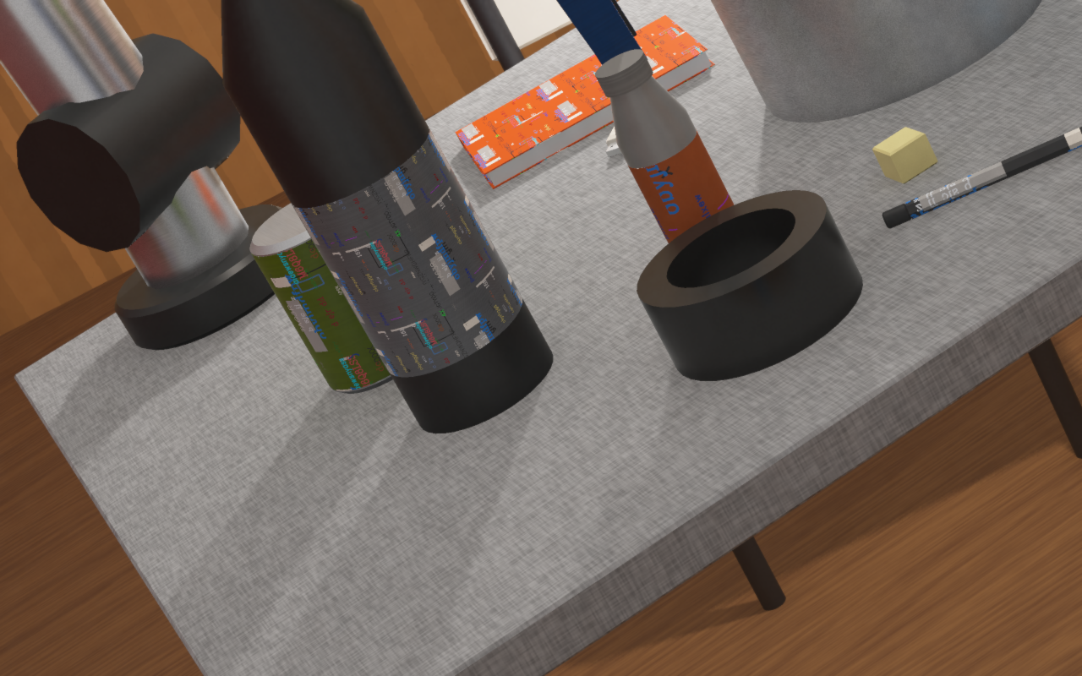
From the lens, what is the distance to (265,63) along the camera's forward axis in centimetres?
142.0

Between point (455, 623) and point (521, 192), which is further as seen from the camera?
point (521, 192)

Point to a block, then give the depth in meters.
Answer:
(904, 155), 1.505 meters

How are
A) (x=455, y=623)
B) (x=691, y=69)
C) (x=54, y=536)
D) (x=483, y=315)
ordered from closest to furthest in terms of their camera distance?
(x=455, y=623) → (x=483, y=315) → (x=691, y=69) → (x=54, y=536)

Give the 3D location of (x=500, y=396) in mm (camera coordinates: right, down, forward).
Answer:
(-23, 33, 1498)

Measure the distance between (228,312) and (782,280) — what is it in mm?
583

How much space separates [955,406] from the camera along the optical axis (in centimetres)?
311.7

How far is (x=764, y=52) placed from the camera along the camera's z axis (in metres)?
1.65

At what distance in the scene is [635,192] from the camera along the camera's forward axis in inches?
67.01

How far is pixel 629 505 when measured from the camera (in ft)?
4.36

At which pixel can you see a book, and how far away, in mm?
(571, 106), 1868 mm

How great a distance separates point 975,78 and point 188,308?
0.58 meters

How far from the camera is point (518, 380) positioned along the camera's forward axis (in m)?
1.50

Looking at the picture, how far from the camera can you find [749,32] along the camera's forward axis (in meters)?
1.65

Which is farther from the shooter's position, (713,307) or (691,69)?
(691,69)

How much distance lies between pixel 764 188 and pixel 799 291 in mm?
236

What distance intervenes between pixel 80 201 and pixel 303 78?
0.46 m

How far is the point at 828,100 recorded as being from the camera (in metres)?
1.64

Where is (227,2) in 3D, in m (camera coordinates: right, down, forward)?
(-0.169, -0.181, 1.430)
